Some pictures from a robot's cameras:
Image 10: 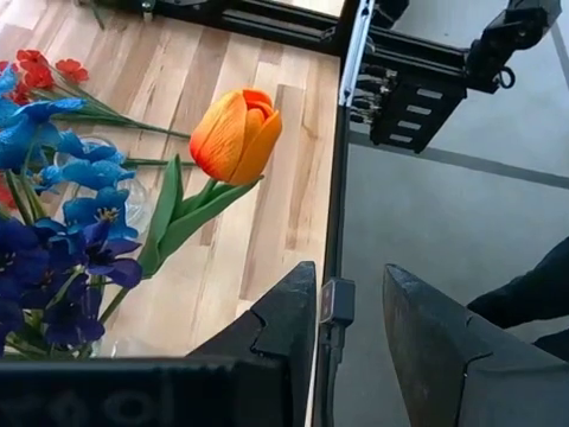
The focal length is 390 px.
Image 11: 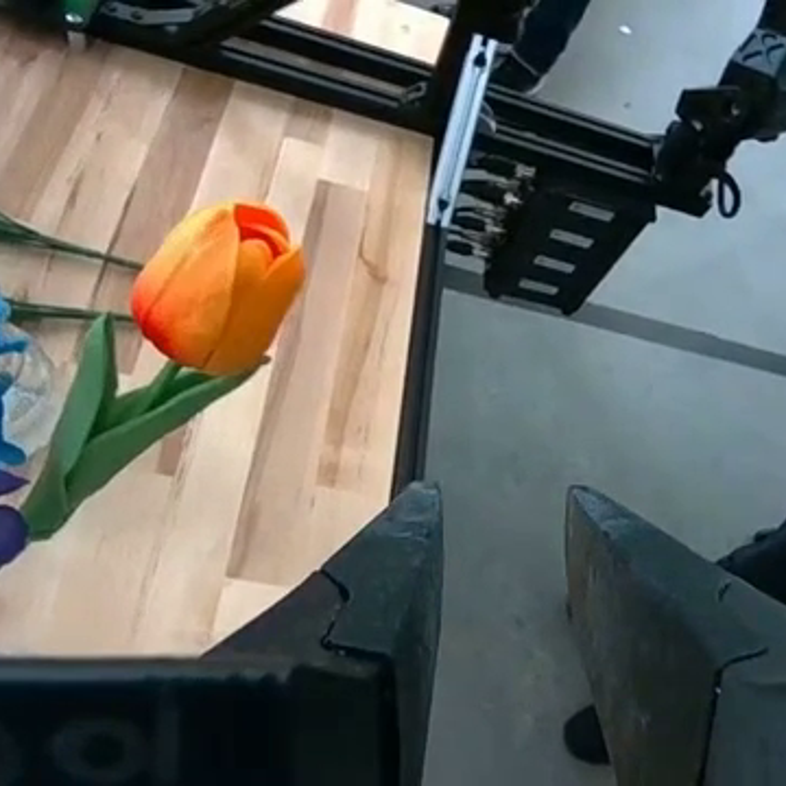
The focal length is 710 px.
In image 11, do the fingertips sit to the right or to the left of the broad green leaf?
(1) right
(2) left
1

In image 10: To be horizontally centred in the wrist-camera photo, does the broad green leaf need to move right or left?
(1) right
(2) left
1

